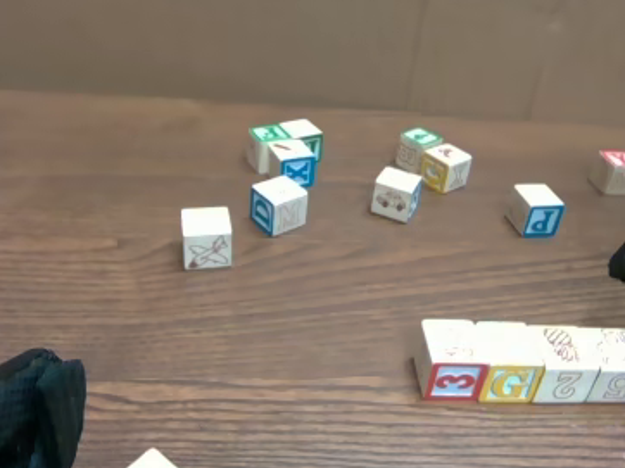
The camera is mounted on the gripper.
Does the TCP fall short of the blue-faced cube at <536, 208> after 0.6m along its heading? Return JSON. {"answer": false}
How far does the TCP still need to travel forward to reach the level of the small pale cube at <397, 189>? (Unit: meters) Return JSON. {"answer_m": 0.317}
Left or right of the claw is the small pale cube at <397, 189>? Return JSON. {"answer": "right"}
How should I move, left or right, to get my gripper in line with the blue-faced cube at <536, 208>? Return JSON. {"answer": "right"}
